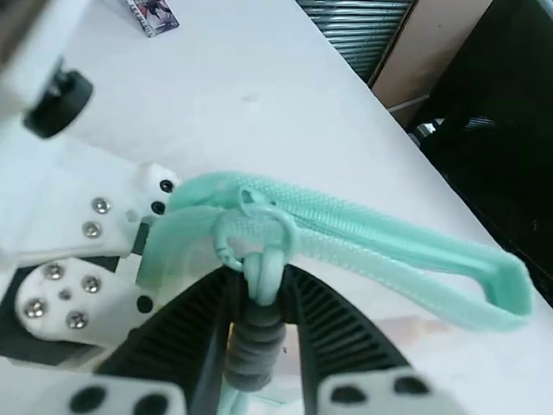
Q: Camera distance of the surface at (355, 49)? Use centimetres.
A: 109.0 cm
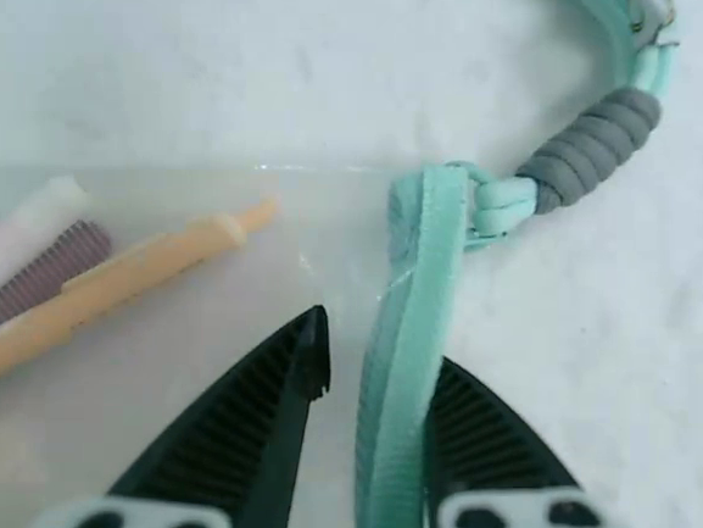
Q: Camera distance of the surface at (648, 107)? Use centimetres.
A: 14.2 cm
